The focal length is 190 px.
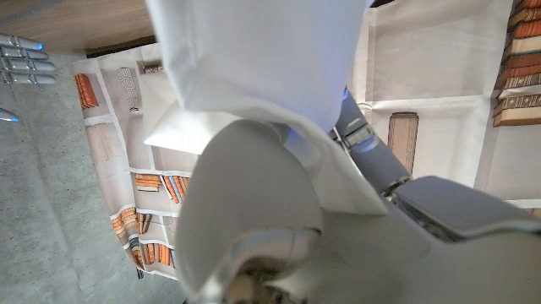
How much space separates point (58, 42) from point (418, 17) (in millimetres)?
1001

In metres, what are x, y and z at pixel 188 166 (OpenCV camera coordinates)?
(-0.288, 0.018, 0.654)

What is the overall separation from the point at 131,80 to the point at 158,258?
67.6cm

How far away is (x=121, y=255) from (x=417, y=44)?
1.392m

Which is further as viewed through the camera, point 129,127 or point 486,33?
point 129,127

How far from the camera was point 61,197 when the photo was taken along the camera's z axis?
761 millimetres

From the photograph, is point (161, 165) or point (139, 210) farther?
point (139, 210)

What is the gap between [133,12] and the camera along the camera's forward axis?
0.437 m

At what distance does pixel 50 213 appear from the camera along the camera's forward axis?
735 mm

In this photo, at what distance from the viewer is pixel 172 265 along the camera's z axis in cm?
79.8

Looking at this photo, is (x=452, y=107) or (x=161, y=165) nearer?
(x=452, y=107)

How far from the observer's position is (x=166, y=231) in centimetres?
75.2

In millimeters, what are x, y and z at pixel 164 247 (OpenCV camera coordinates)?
(-449, 332, 787)

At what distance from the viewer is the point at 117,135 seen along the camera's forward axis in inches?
28.66

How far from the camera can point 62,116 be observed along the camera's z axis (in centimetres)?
75.0

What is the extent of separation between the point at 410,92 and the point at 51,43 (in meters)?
1.049

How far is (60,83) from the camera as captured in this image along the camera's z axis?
736mm
